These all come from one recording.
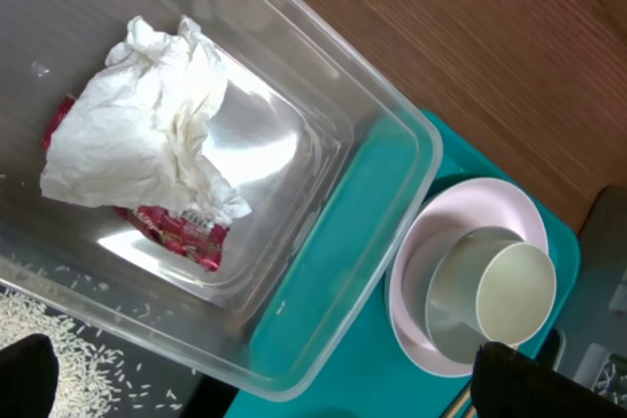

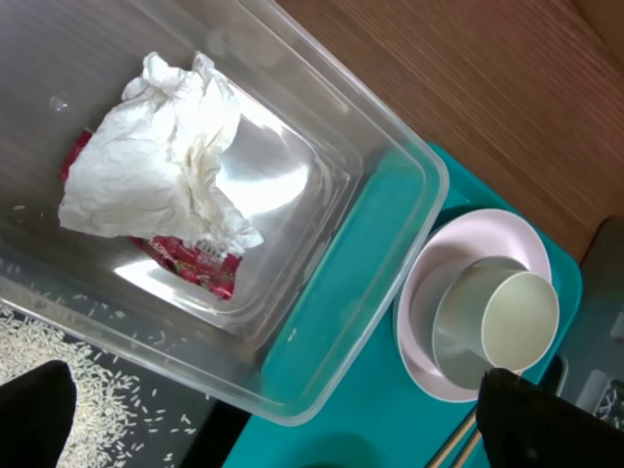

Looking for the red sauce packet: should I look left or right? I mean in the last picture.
left
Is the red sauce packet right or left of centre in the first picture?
left
